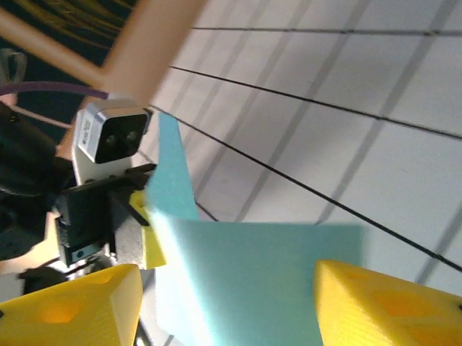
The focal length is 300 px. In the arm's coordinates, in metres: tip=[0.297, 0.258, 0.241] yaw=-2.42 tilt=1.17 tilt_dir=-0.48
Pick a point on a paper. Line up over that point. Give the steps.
Paper: pixel (234, 284)
Going straight down, the gripper lands at: (241, 281)
Gap right in the picture ~ -0.003 m
Gap up in the picture ~ 0.000 m
Picture right, in the arm's axes = (cos(yaw), sin(yaw)) = (cos(-2.42), sin(-2.42)) = (-0.751, -0.661)
Picture up, in the arm's axes = (-sin(yaw), cos(yaw)) = (0.661, -0.751)
Move = gap right * picture right + gap up * picture up = -0.003 * (-0.751, -0.661) + 0.000 * (0.661, -0.751) = (0.002, 0.002) m
Target = tip + move = (0.297, 0.258) + (0.002, 0.002) = (0.299, 0.260) m
Distance to move = sqrt(0.002**2 + 0.002**2) = 0.003 m
Lined up already (within 0.02 m)? 0.003 < 0.02, so yes
